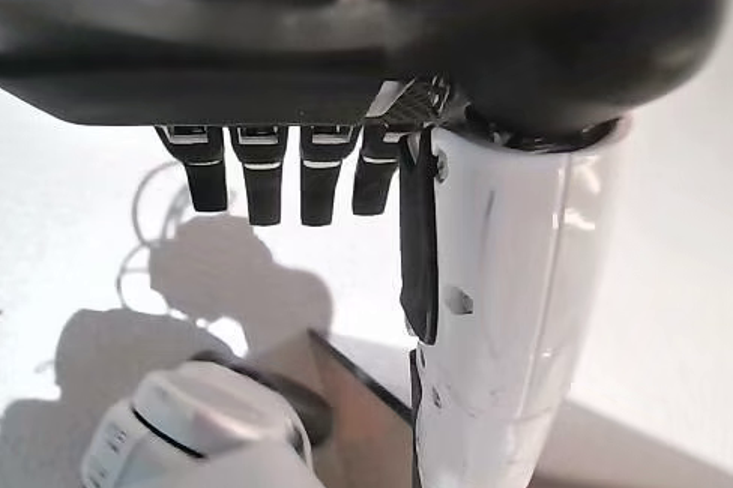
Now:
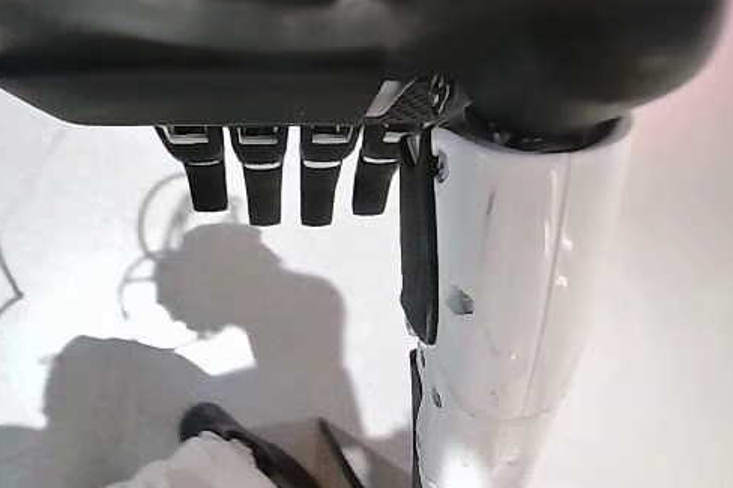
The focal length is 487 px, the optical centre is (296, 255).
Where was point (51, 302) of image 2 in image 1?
[22, 315]
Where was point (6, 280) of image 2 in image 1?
out of view
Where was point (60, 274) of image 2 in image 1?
[20, 287]
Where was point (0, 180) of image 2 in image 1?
out of view
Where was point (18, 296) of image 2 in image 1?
out of view
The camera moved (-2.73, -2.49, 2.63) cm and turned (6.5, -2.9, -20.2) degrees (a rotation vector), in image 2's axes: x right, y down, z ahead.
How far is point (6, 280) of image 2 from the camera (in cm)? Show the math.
Same point in image 1: out of view, so can't triangulate
Depth by eye ≈ 48.0 cm
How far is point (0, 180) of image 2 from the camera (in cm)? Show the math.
Same point in image 1: out of view, so can't triangulate
Depth by eye ≈ 48.9 cm
